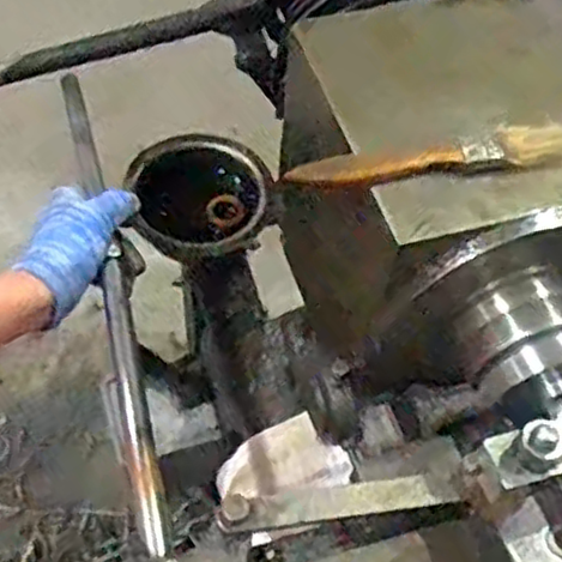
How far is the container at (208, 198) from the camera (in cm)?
73.7
